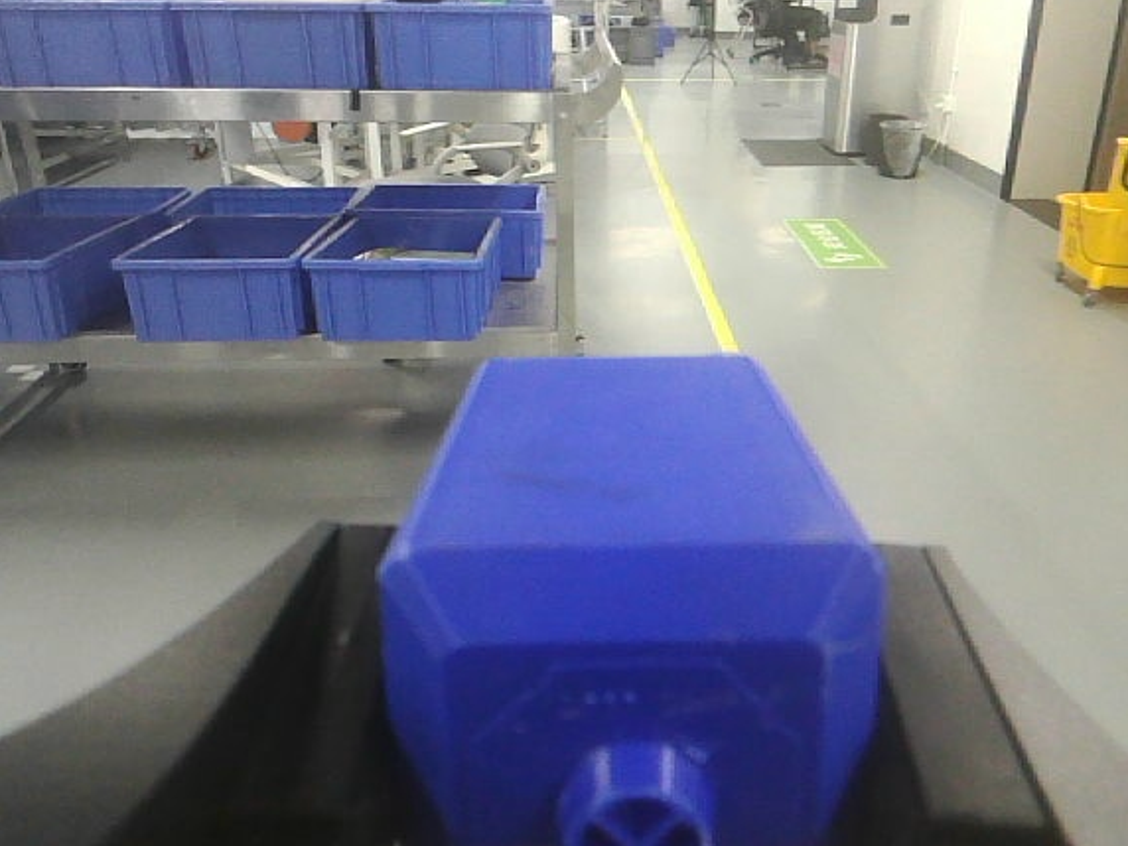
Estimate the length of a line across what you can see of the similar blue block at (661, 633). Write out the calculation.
Real span ≈ 4.1 cm
Edge pixels: (385, 633), (878, 633)
Span in the image = 878 - 385 = 493 px
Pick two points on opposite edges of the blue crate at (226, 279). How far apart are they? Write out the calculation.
Real span ≈ 33.0 cm
Edge pixels: (125, 279), (302, 279)
Span in the image = 302 - 125 = 177 px
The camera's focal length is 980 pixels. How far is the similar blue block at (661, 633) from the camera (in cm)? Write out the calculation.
Depth = focal length · real span / span in the image = 980 · 4.1 / 493 = 8.2 cm
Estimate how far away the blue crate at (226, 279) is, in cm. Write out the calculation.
Depth = focal length · real span / span in the image = 980 · 33.0 / 177 = 182.7 cm
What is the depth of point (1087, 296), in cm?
324.5
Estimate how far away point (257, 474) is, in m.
2.243
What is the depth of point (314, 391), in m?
2.661
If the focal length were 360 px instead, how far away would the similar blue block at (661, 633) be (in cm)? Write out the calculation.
Depth = focal length · real span / span in the image = 360 · 4.1 / 493 = 3.0 cm
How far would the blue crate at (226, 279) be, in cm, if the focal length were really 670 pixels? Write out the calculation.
Depth = focal length · real span / span in the image = 670 · 33.0 / 177 = 124.9 cm
